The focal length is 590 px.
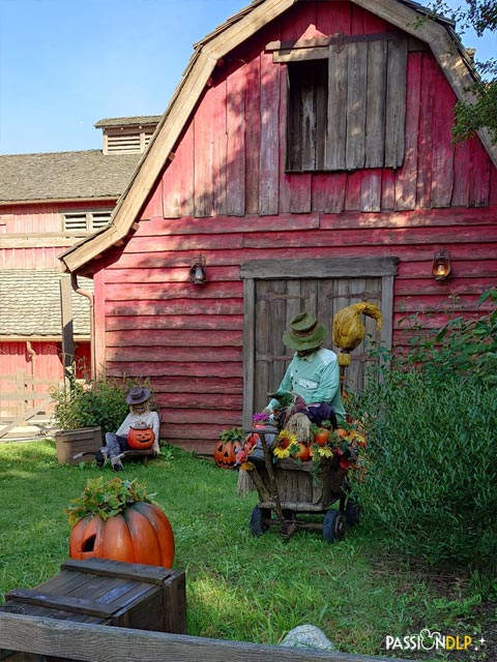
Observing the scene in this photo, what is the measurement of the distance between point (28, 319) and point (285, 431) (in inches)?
531

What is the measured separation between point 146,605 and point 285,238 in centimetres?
635

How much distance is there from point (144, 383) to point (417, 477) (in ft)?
19.6

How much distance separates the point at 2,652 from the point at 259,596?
1.64 meters

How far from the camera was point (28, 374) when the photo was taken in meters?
16.5

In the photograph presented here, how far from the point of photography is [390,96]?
800 centimetres

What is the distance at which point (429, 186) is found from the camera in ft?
26.1

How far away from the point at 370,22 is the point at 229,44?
1.95 meters

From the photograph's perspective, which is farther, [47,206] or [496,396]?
[47,206]

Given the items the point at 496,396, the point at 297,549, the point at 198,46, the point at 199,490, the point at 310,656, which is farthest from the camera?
the point at 198,46

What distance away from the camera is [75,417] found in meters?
8.77

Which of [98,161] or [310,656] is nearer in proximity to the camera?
[310,656]

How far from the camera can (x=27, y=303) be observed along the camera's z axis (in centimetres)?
1712

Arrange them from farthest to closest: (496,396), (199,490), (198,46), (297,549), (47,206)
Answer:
(47,206)
(198,46)
(199,490)
(297,549)
(496,396)

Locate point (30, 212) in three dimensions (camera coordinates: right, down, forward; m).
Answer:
(-7.04, -3.83, 19.09)

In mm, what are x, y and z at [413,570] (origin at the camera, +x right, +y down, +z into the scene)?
(1121, 1627, 4012)

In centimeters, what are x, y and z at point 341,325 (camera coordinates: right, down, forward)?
(85, -5, 542)

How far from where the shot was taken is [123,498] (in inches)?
160

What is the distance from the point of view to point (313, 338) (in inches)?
205

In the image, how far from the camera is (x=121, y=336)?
9195 millimetres

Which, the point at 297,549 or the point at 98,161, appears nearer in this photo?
the point at 297,549

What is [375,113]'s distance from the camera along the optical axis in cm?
805

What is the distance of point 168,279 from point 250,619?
624 cm
